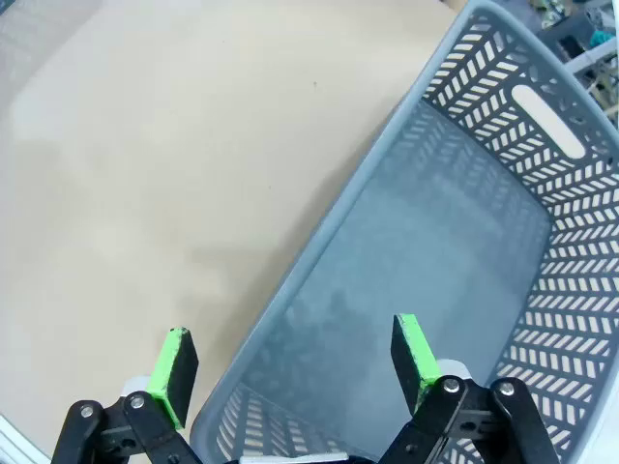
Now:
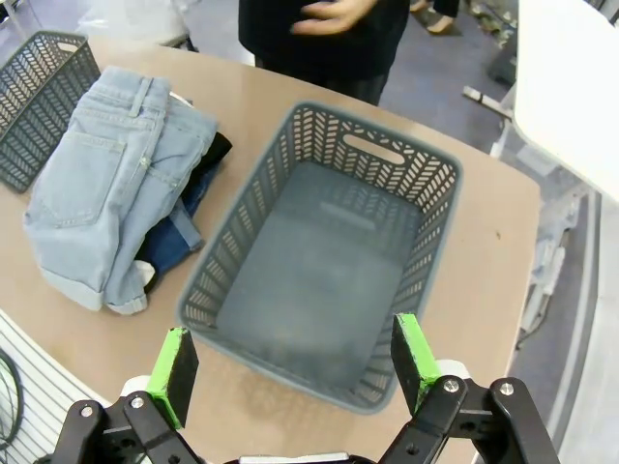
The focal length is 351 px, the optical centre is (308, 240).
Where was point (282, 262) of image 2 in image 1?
[367, 267]
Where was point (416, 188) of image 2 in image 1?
[566, 193]
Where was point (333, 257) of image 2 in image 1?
[443, 271]
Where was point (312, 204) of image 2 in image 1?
[424, 173]
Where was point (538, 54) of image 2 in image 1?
out of view
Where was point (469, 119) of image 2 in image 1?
hidden
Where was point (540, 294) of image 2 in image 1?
hidden
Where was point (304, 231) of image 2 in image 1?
[407, 218]
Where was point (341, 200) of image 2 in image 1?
[465, 178]
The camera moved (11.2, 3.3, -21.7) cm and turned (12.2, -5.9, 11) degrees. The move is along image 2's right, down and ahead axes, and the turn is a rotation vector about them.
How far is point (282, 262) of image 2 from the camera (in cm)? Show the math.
In image 1: (367, 267)
Lens distortion: small
With the camera's turn undone = (367, 267) rotated by (-12.2, 5.9, -11) degrees = (420, 329)
Disparity in x = 420 − 282 = 138 px
Pixels from centre = 420 − 308 = 112 px
Depth = (focal length × move right − pixels from centre × move ahead) / disparity = (351 × 11.2 − 112 × (-21.7)) / 138 = (3931.2 − (-2430.4)) / 138 = 6361.6 / 138 = 46.1 cm
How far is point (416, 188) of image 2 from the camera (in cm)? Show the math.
In image 1: (566, 193)
Lens distortion: too large to triangulate
Depth ≈ 46.1 cm
